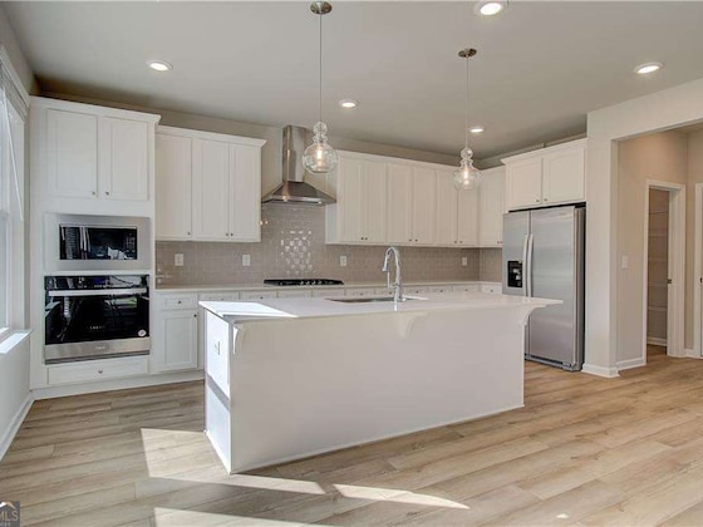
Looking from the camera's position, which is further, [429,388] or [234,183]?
[234,183]

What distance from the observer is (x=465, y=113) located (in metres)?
4.59

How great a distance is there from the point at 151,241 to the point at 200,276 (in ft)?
2.95

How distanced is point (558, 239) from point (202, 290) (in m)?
3.66

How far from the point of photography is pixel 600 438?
2.92 metres

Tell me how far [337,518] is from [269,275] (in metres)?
3.42

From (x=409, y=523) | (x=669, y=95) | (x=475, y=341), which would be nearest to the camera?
(x=409, y=523)

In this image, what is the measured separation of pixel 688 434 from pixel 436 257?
3.77m

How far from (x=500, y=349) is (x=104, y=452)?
9.06 ft

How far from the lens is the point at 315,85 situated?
388 cm

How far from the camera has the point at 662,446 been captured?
2809 mm

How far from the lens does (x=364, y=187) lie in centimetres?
542

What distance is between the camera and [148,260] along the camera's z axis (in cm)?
394

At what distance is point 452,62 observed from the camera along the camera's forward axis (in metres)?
3.38

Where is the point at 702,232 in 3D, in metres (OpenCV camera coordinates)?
(4.11, -0.36, 5.31)

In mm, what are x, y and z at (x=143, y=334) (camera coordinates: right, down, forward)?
(-1846, 630, 3939)

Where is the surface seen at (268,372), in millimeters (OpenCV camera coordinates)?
(-471, 611, 2508)

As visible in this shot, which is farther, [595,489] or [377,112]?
[377,112]

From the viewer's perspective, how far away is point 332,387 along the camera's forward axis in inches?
107

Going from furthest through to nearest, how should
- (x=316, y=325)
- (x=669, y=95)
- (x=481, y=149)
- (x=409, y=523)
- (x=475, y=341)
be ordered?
(x=481, y=149) > (x=669, y=95) > (x=475, y=341) > (x=316, y=325) > (x=409, y=523)

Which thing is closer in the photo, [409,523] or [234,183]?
[409,523]

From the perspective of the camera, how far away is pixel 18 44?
121 inches

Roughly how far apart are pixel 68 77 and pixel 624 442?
195 inches
